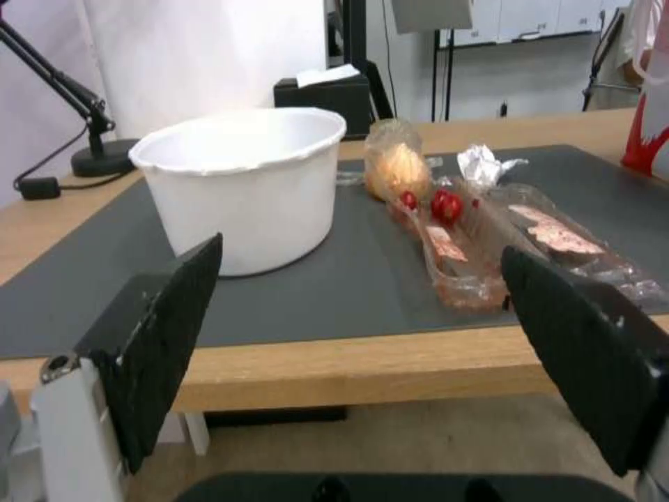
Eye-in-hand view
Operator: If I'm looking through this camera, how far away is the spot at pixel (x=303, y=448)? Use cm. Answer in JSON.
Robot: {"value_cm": 111.9}
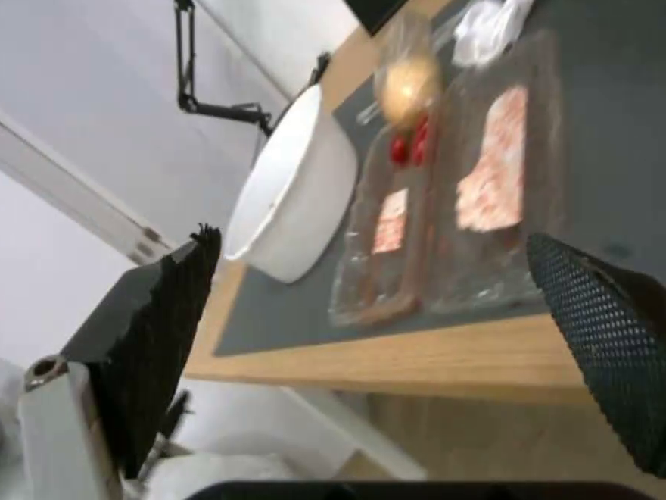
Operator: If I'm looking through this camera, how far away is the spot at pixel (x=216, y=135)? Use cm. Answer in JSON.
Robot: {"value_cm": 137.9}
